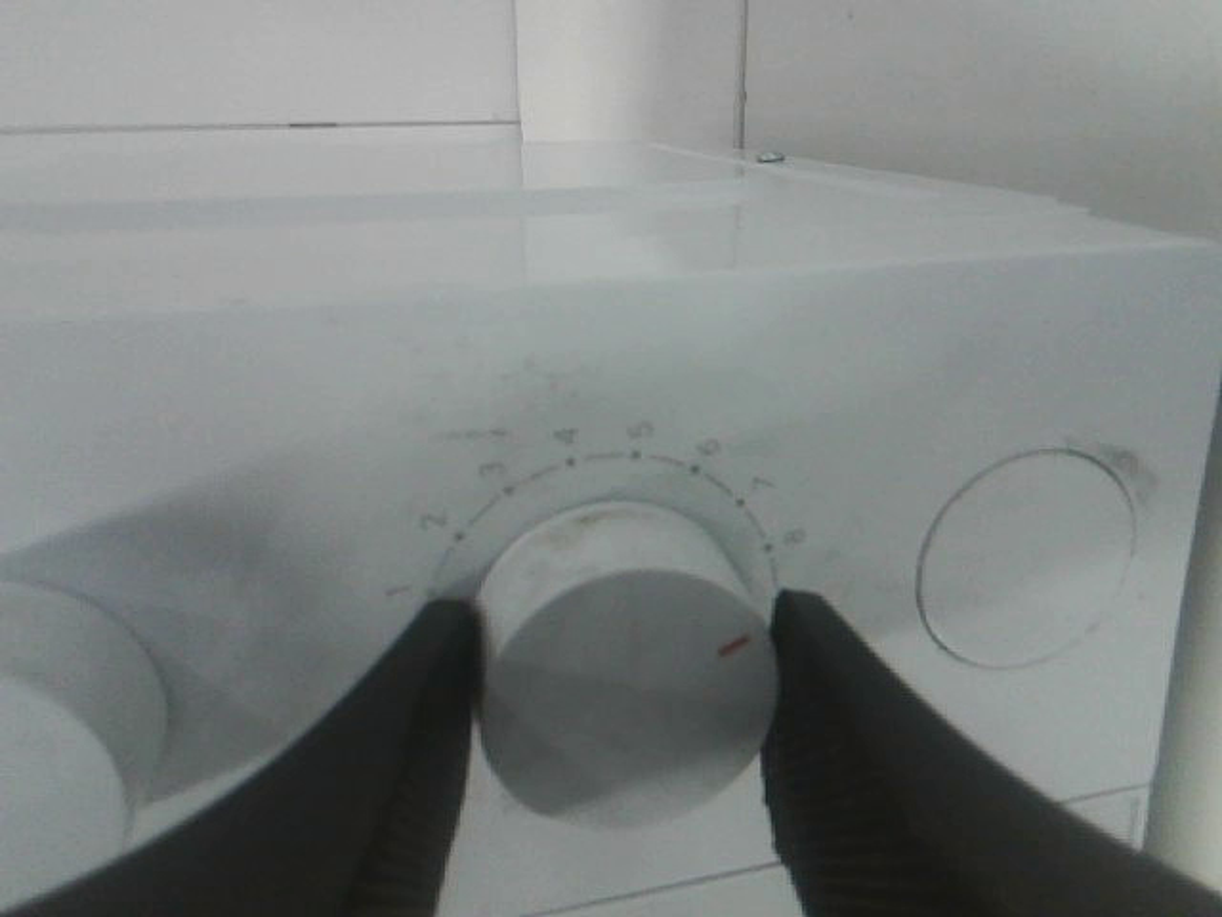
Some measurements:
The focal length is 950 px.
the round flush button width, estimated ... 1.4 in
the numbered dial measured width ... 1.3 in
distance camera to the numbered dial ... 4.4 in
spatial distance the round flush button at (1022, 554) to the numbered dial at (613, 736) ... 2.7 in
